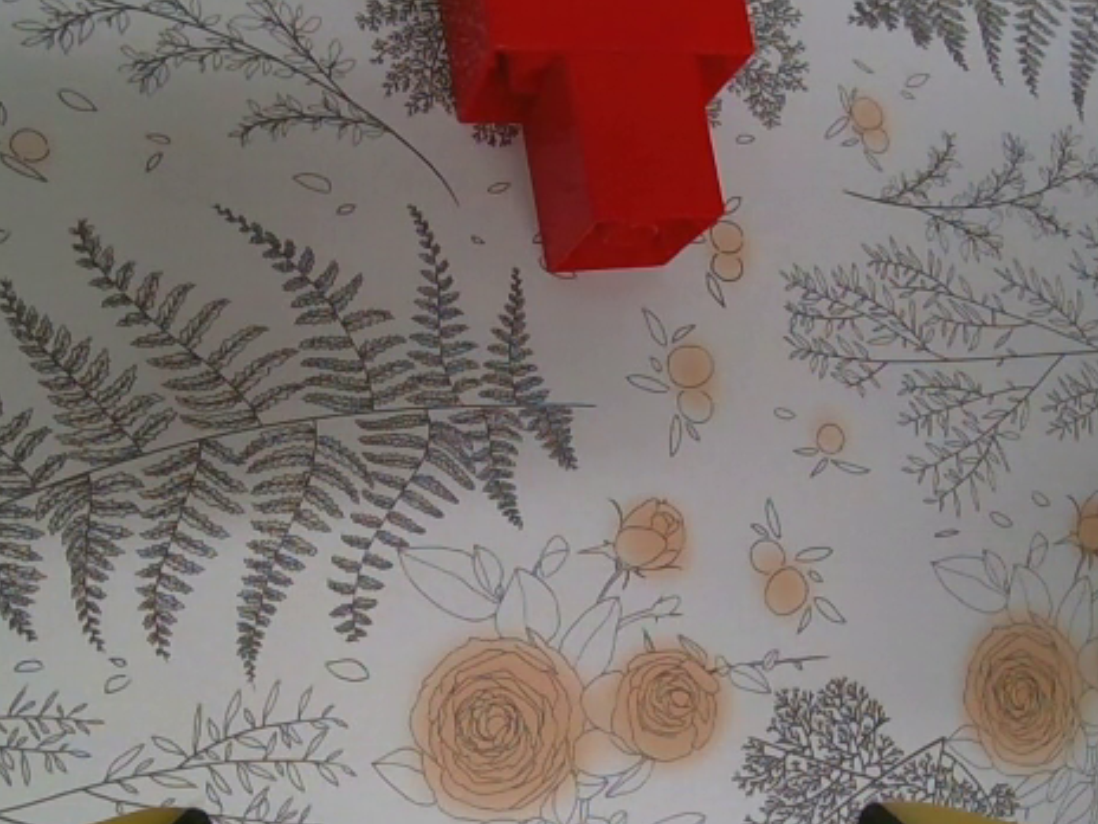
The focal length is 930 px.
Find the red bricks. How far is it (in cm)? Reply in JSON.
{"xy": [590, 86], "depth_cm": 19.7}
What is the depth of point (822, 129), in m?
0.251
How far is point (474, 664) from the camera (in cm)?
20.7
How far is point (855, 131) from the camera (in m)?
0.254
